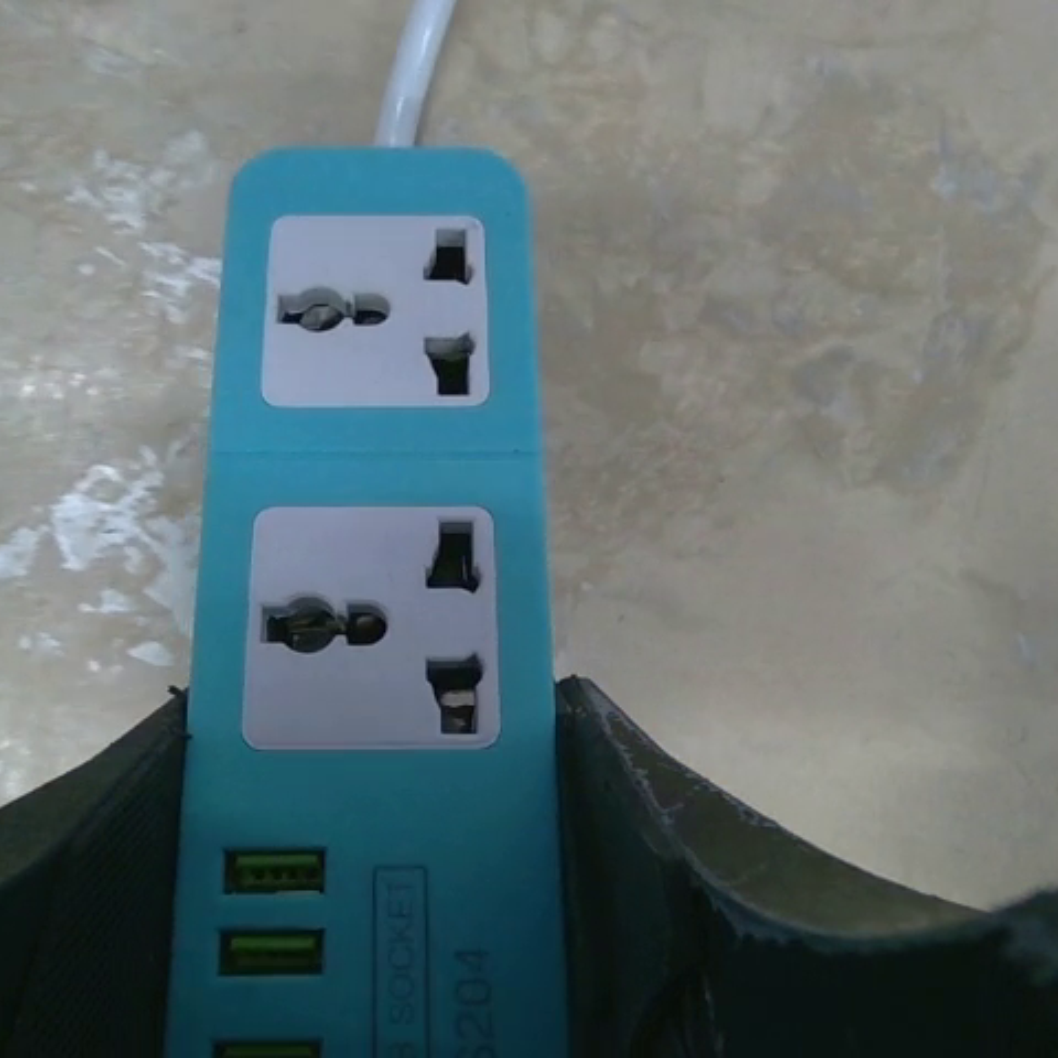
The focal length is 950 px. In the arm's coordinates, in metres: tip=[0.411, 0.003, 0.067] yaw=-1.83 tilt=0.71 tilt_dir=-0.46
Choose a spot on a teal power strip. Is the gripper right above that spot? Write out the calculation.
Teal power strip: pixel (371, 838)
Going straight down, the gripper lands at: (395, 692)
Gap right in the picture ≈ -0.008 m
Gap up in the picture ≈ -0.010 m
Picture right, in the arm's axes = (cos(yaw), sin(yaw)) = (cos(-1.83), sin(-1.83)) = (-0.256, -0.967)
Picture up, in the arm's axes = (-sin(yaw), cos(yaw)) = (0.967, -0.256)
Move = gap right × picture right + gap up × picture up = -0.008 × (-0.256, -0.967) + (-0.010) × (0.967, -0.256) = (-0.008, 0.010) m
Target = tip + move = (0.411, 0.003) + (-0.008, 0.010) = (0.403, 0.013) m
Distance to move = √((-0.008)² + 0.010²) = 0.013 m
Lined up (within 0.02 m)? 0.013 < 0.02, so yes
